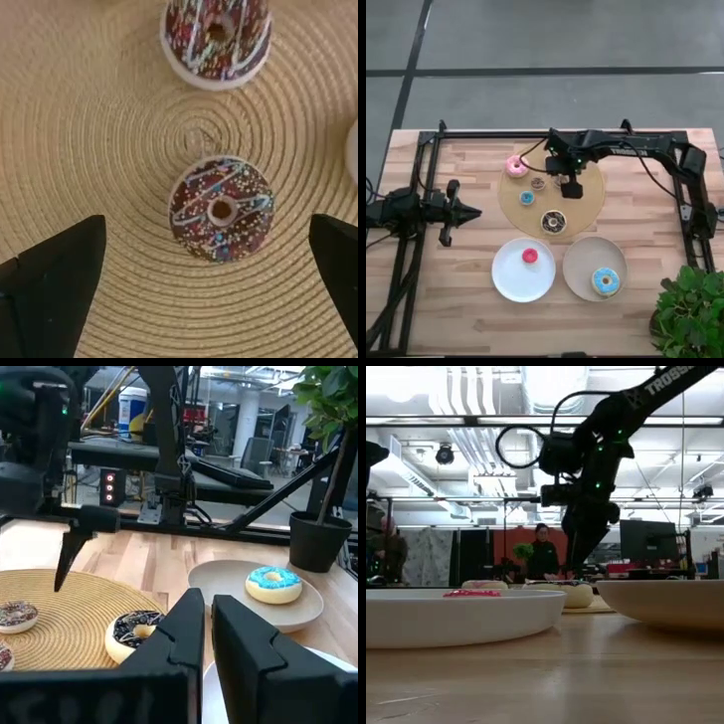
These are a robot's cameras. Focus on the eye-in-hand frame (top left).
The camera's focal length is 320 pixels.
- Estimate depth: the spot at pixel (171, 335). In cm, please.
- 16.4 centimeters
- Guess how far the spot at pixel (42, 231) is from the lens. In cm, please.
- 15.6 centimeters
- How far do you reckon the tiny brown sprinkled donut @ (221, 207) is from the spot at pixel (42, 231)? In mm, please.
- 86 millimeters
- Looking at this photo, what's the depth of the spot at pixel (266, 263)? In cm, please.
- 16.3 centimeters
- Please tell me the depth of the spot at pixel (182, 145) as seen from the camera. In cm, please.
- 15.5 centimeters
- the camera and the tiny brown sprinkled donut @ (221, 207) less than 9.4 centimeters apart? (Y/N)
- N
